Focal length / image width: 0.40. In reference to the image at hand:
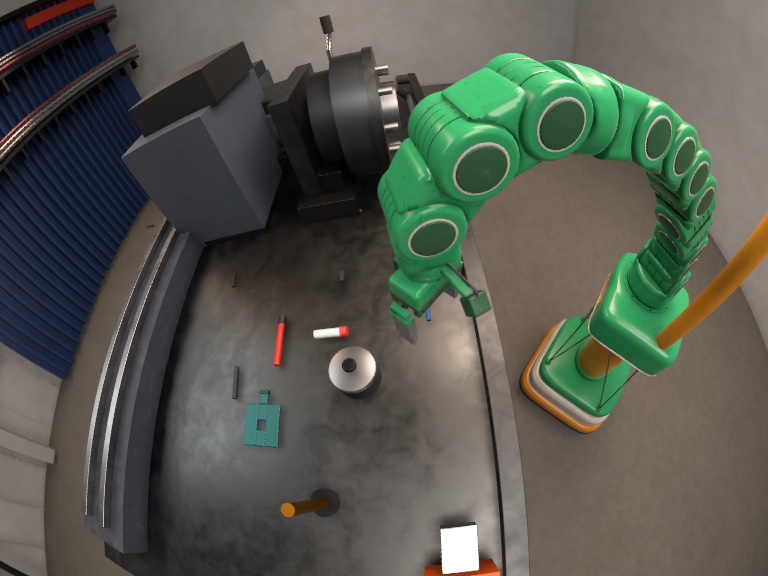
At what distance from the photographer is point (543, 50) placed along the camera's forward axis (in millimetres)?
3007

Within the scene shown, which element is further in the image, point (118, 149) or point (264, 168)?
point (118, 149)

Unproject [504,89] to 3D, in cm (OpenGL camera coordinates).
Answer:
(9.3, 15.4, -19.4)

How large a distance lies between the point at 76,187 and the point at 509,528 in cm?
434.0

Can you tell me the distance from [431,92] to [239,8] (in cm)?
279.2

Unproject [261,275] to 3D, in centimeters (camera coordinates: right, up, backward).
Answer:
(-39.9, 4.1, -95.7)

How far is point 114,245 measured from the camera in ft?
9.09

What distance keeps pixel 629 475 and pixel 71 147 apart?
5394 mm

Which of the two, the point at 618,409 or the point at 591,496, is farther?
the point at 618,409

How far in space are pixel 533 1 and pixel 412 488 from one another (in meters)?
4.86

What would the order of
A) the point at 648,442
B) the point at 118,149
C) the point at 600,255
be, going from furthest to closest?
the point at 118,149 → the point at 600,255 → the point at 648,442

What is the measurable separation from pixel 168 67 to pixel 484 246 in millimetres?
4813

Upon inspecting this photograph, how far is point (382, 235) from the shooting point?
959 millimetres

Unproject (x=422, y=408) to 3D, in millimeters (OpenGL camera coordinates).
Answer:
(86, -269, -654)

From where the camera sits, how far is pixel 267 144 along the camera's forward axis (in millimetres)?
1093

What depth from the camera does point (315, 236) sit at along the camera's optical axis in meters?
1.01

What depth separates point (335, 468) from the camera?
23.83 inches

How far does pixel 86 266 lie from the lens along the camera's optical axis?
7.639 feet

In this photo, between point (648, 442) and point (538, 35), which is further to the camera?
point (538, 35)

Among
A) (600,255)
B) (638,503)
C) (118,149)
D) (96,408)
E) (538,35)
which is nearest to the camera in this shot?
(96,408)

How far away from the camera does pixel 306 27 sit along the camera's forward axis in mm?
2843

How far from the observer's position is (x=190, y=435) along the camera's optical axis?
2.245ft

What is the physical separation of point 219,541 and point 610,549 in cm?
167.6
